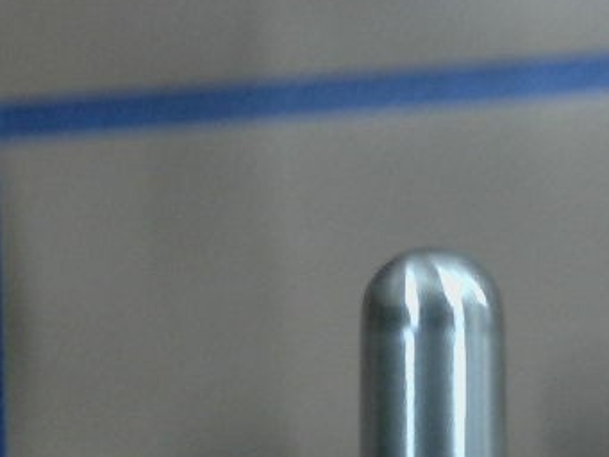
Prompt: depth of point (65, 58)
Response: Approximately 20.6 cm.

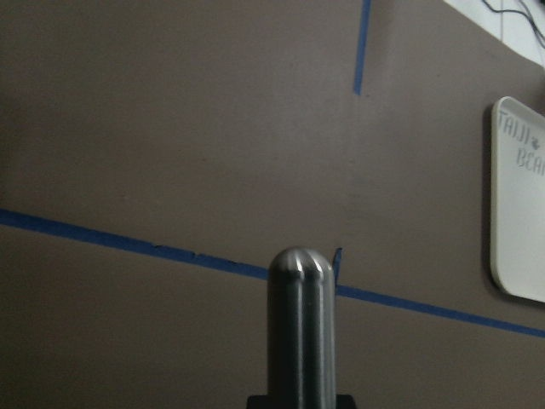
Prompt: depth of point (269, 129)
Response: Approximately 35.6 cm.

